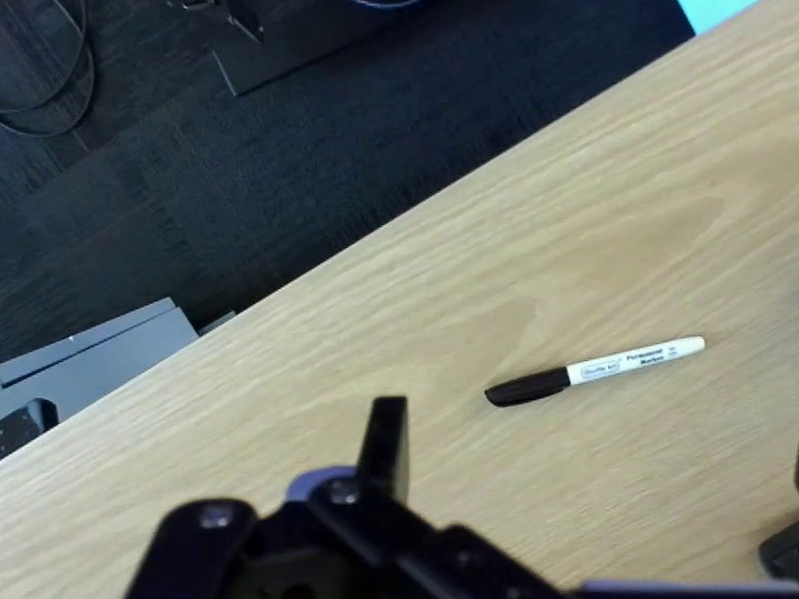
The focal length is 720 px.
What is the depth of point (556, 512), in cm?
48.6
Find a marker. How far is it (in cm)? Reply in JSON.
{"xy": [537, 385], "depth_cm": 45.4}
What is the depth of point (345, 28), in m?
1.081
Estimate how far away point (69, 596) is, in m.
0.495
